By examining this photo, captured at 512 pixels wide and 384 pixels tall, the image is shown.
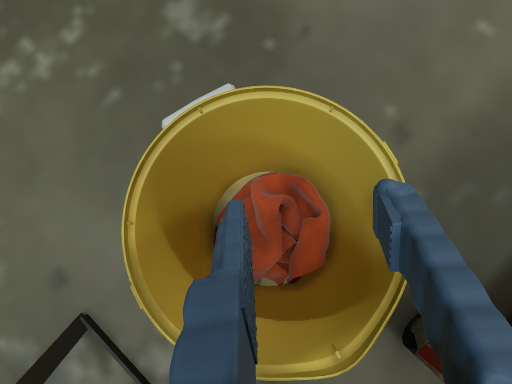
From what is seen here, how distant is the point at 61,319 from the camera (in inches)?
21.67

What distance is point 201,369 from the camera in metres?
0.092

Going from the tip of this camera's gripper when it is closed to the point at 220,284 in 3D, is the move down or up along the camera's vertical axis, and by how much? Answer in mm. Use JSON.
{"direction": "down", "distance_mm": 18}

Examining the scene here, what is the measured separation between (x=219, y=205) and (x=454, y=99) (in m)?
0.472

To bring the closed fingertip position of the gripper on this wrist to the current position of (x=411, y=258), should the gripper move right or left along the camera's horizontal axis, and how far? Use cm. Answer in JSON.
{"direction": "right", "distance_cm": 7.6}

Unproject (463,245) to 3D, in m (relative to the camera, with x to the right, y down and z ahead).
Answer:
(0.358, 0.092, 0.529)

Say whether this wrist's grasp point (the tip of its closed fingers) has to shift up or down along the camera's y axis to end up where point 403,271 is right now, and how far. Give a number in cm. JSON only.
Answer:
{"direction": "down", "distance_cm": 2.0}

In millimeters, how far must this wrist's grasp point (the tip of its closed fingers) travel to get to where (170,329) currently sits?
163

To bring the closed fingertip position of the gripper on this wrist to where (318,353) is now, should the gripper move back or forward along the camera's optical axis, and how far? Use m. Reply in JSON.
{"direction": "forward", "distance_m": 0.088}

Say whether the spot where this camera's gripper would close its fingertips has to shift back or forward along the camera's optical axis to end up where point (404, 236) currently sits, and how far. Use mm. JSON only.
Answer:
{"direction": "back", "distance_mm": 56}

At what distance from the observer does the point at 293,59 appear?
1.934 ft

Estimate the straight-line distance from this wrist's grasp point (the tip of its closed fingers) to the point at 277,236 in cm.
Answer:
28.3

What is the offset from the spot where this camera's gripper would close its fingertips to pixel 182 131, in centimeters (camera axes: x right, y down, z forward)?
(-7.3, -8.4, 12.1)

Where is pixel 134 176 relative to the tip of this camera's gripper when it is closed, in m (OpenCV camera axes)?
(-0.114, -0.035, 0.099)

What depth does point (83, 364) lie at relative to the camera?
53.8 cm

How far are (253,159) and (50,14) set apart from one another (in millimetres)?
541

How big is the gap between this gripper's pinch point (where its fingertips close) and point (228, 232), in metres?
0.043

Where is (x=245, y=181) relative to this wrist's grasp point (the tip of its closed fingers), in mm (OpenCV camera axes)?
(-14, -39, 357)

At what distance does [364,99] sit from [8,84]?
702 millimetres

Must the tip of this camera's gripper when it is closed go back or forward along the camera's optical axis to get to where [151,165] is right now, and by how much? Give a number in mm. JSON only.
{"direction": "forward", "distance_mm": 114}
